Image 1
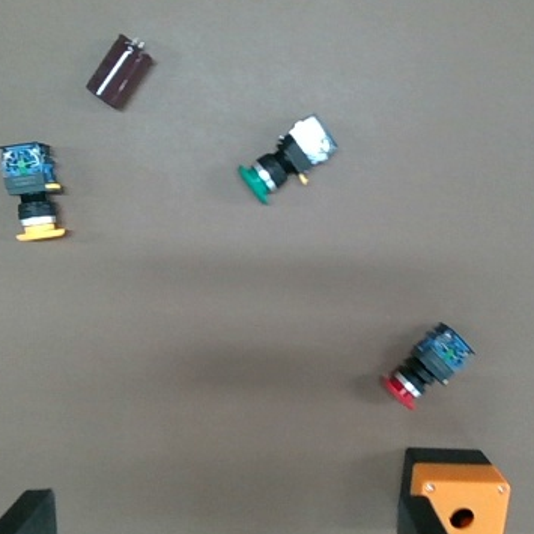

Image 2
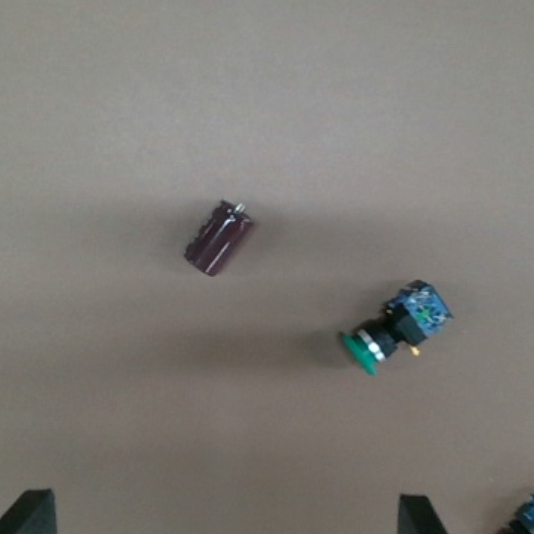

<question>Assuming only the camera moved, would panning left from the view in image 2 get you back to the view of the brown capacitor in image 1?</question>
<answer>No.</answer>
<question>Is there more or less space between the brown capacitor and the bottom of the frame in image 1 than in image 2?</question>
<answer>More.</answer>
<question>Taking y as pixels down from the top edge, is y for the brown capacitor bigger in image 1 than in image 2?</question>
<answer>No.</answer>
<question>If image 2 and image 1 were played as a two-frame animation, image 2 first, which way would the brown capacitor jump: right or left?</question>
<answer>Left.</answer>
